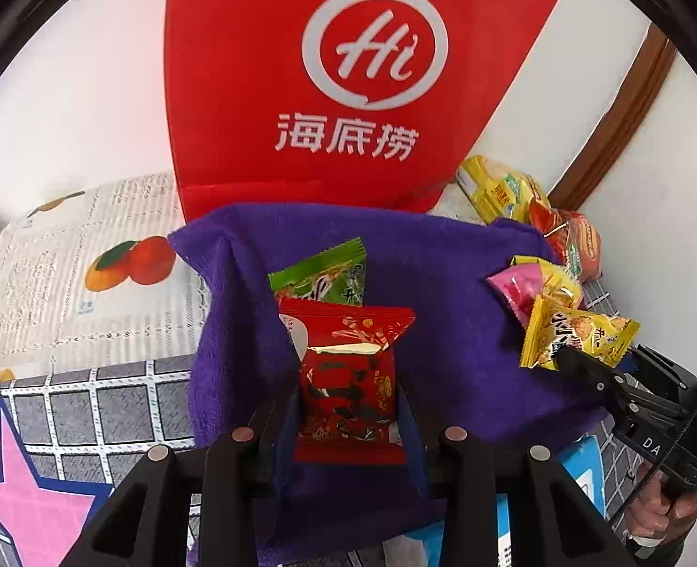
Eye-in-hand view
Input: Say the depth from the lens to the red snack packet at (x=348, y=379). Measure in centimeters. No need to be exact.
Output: It's 10 cm away.
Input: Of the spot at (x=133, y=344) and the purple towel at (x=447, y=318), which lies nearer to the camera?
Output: It's the spot at (x=133, y=344).
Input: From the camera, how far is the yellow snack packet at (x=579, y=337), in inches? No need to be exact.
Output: About 6 in.
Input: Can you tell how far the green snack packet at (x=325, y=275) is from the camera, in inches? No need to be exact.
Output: 6 in, roughly.
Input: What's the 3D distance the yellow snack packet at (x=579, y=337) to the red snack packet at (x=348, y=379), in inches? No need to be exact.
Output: 6 in
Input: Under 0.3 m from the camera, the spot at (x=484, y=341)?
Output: Yes
